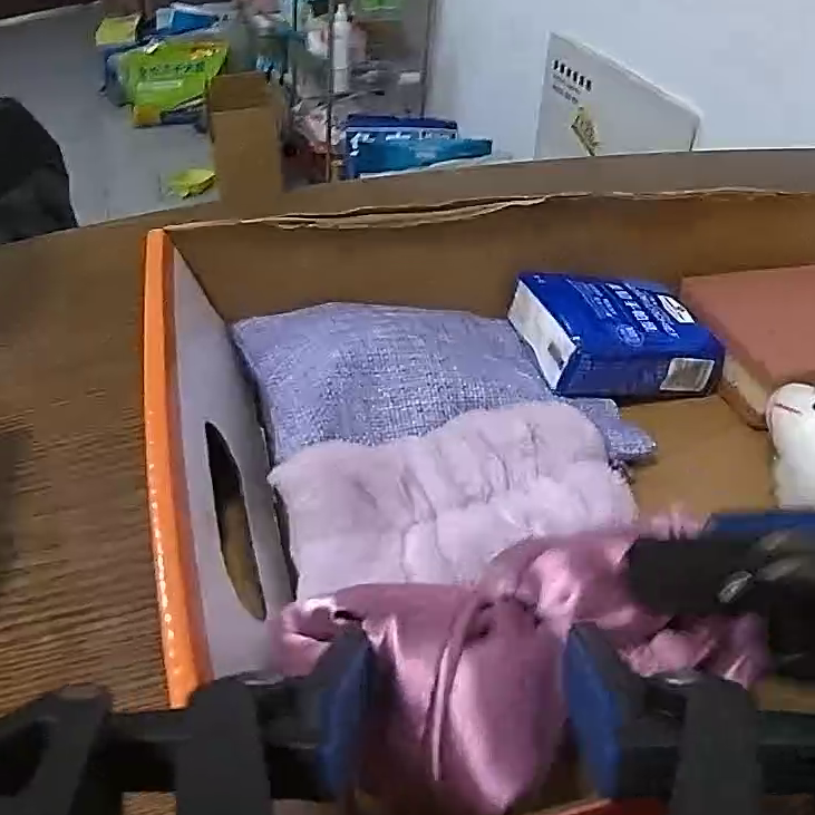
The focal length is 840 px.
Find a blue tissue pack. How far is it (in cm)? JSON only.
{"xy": [600, 339], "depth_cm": 30.3}
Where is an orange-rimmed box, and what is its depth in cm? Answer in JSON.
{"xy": [457, 253], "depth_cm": 31.7}
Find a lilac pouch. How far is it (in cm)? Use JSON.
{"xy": [340, 369], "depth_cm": 26.6}
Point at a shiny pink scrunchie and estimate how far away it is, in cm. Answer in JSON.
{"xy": [464, 711], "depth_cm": 13.2}
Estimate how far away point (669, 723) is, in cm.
9.5
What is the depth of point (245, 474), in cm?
24.0
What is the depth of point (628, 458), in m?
0.303
